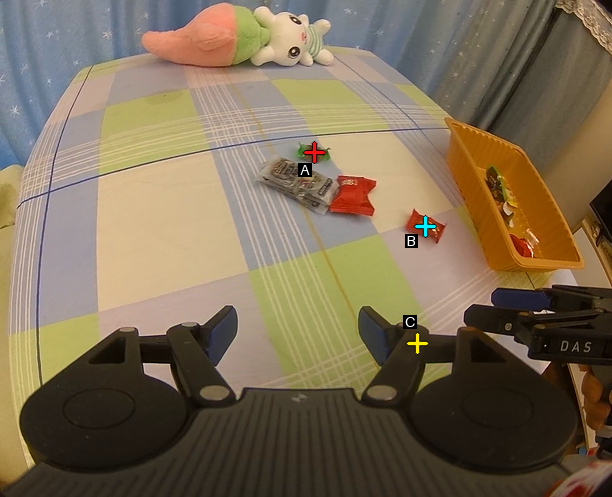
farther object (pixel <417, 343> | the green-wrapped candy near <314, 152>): The green-wrapped candy near <314, 152>.
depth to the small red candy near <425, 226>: 12.2 inches.
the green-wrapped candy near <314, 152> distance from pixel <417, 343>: 11.8 inches.
